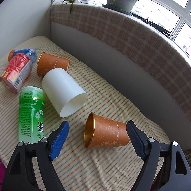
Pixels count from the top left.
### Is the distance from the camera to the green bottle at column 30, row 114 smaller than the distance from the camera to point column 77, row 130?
Yes.

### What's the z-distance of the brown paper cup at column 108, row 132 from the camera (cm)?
14.2

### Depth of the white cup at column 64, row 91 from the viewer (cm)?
15.6

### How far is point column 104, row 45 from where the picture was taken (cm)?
31.1

